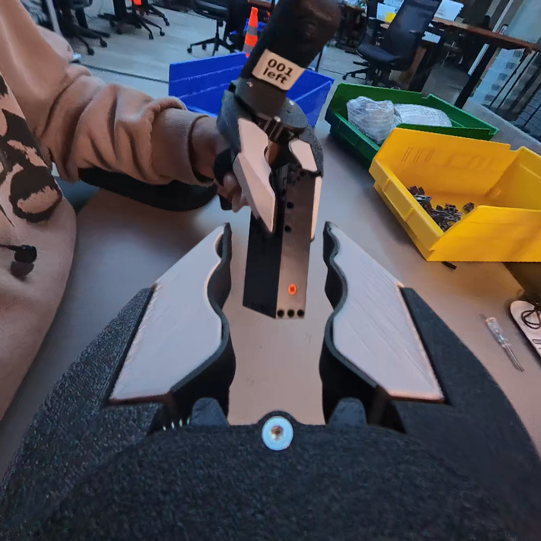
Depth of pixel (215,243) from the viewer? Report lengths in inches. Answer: 4.6 inches
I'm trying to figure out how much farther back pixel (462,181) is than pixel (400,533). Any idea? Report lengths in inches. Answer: 18.4 inches
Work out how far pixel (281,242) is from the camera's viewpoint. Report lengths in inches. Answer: 7.1 inches
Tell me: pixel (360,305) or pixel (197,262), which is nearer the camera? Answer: pixel (360,305)
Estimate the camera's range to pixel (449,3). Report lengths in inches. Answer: 113.3 inches
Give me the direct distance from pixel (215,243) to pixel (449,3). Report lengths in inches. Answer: 181.0 inches
